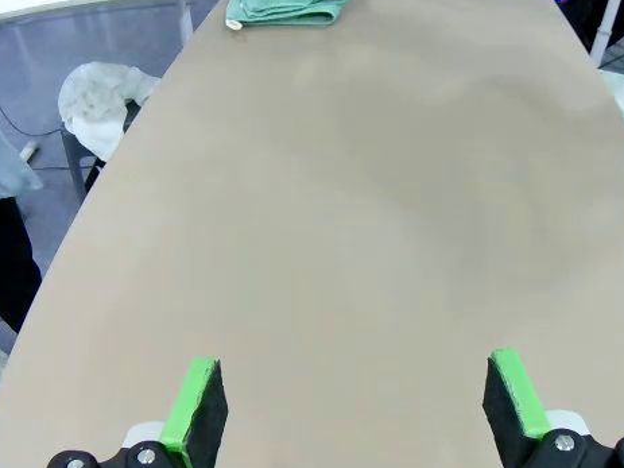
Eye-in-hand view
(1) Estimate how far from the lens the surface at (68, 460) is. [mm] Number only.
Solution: 88
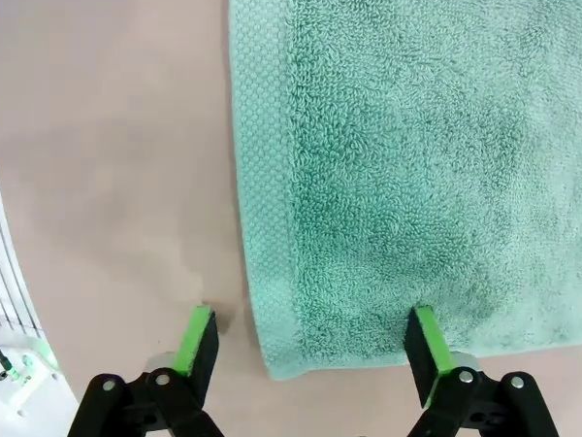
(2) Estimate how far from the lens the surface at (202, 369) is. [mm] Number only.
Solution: 109
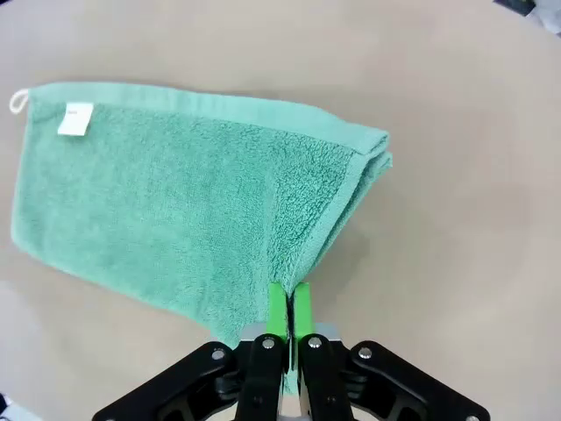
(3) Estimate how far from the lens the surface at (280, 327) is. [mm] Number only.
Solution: 115
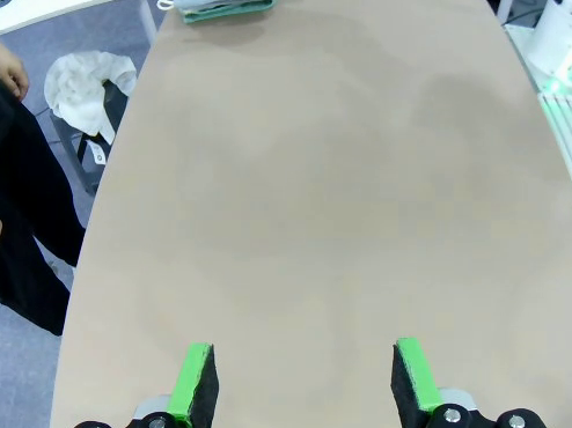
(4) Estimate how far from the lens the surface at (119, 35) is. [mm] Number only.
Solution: 2231
